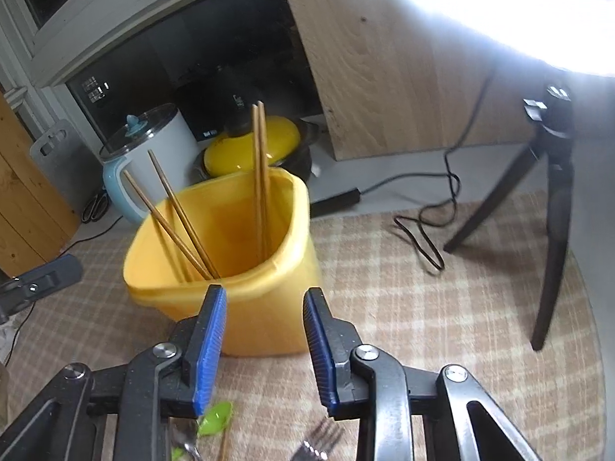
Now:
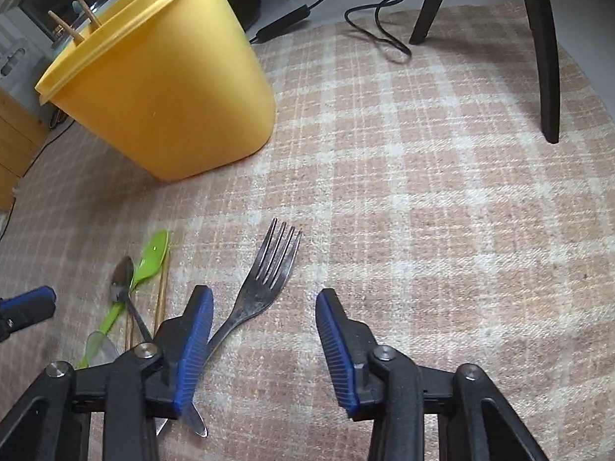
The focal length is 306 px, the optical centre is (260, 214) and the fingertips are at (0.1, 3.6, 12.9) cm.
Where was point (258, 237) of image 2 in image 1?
[309, 421]
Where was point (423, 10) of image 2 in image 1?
[462, 228]
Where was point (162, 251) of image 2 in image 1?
[225, 419]
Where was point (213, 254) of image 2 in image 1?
[270, 427]
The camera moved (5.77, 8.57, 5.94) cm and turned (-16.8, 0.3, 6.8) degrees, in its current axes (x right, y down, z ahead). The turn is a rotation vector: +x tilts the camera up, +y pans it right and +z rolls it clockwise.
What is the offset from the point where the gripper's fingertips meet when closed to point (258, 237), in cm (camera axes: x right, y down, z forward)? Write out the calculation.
Match in image 1: (309, 421)
Lens distortion: too large to triangulate
Depth: about 19.6 cm
Right of the camera = (x - centre x) * depth / focal length = (258 - 260) * 19.6 / 306 = -0.1 cm
Down from the camera = (y - centre y) * depth / focal length = (237 - 214) * 19.6 / 306 = 1.5 cm
From the fingertips = (right, down, depth) - fingertips = (-0.1, 1.5, 19.6) - (0.1, 3.6, 12.9) = (-0.2, -2.1, 6.7) cm
Between the fingers? no
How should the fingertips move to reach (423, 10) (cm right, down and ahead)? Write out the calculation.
Match in image 1: (462, 228)
Lens distortion: too large to triangulate
Depth: about 18.1 cm
Right of the camera: about 13.3 cm
Down from the camera: about -16.6 cm
From the fingertips = (right, down, depth) - fingertips = (13.3, -16.6, 18.1) - (0.1, 3.6, 12.9) = (13.2, -20.2, 5.2) cm
Between the fingers? no
